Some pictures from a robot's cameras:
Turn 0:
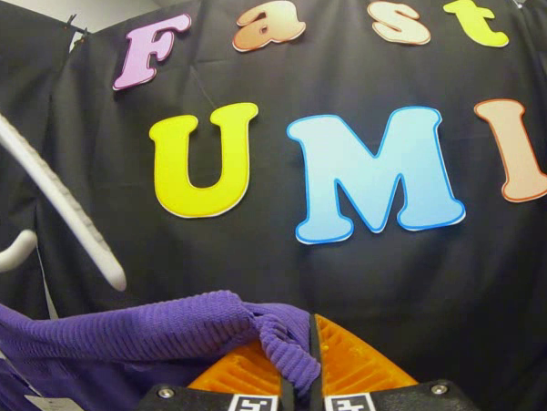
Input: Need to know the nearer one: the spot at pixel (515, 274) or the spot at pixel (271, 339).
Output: spot at pixel (271, 339)
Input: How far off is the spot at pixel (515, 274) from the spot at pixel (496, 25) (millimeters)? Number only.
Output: 888
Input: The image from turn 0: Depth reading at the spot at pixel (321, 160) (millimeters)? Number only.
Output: 601
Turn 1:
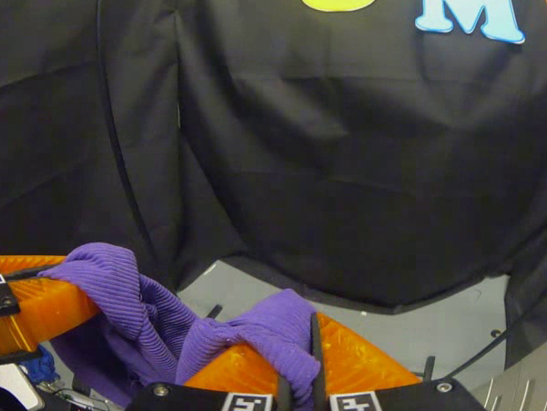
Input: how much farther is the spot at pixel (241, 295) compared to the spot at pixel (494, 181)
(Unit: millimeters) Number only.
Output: 416
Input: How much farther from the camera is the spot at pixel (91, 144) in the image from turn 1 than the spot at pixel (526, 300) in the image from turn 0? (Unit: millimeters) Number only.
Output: 350
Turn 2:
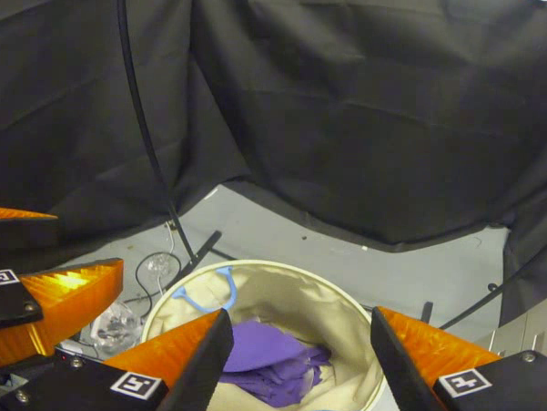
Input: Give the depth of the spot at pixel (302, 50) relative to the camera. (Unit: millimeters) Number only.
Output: 756
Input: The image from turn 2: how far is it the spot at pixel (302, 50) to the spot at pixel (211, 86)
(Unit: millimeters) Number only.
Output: 383
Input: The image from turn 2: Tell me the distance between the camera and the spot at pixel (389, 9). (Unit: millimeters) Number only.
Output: 580
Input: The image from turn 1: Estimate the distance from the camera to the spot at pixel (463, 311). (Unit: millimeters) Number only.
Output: 947
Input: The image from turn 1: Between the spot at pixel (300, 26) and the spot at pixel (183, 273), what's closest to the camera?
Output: spot at pixel (300, 26)
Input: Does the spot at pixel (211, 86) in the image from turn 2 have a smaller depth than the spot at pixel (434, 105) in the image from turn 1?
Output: nope
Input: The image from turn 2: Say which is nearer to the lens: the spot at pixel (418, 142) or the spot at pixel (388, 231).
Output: spot at pixel (418, 142)
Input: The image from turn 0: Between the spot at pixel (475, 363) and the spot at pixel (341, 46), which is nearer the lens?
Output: spot at pixel (475, 363)
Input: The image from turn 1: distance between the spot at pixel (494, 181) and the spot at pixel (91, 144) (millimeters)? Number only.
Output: 1278
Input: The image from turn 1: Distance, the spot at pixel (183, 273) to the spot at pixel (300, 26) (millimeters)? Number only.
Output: 1162
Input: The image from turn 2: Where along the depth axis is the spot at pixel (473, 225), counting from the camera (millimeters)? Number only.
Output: 994
